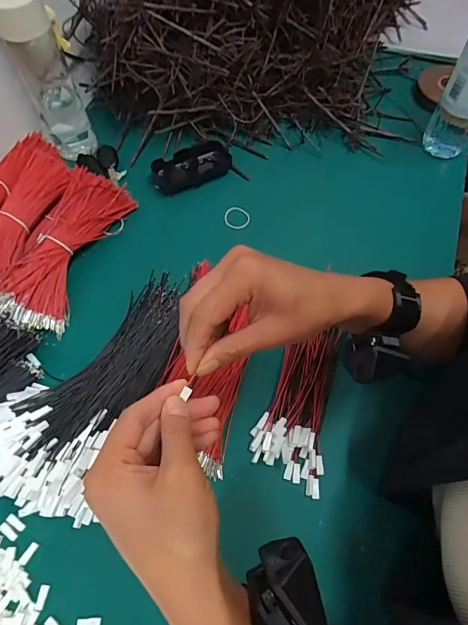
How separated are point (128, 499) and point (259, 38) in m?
0.661

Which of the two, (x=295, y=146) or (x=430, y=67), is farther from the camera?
(x=430, y=67)

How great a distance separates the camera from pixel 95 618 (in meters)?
0.338

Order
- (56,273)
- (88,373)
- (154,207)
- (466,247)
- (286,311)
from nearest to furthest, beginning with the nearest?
(286,311) → (88,373) → (56,273) → (154,207) → (466,247)

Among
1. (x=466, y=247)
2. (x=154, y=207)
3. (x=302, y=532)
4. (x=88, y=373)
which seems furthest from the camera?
(x=466, y=247)

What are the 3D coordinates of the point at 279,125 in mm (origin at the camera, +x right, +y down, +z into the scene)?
(74, -290, 658)

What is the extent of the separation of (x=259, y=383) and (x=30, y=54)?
1.595ft

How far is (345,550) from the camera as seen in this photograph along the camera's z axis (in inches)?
13.80

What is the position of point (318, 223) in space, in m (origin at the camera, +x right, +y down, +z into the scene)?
(0.154, -0.155, 0.722)

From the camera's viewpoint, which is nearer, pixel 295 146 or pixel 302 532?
pixel 302 532

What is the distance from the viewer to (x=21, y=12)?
0.490 m

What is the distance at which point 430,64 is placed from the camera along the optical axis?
74.3 centimetres

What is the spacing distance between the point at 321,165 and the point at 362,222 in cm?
14.0

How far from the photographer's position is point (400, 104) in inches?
27.62

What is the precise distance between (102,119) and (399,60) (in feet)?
1.780

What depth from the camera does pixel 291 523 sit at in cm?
37.2

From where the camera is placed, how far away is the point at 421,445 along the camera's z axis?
29.8cm

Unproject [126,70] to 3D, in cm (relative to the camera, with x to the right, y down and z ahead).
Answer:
(-14.3, -32.3, 59.2)

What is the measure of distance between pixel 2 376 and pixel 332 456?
35.4 cm

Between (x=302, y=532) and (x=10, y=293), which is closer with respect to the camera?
(x=302, y=532)

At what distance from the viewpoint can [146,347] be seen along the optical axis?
0.453 m

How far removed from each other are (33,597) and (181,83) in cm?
62.9

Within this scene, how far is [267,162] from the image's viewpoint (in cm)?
63.8
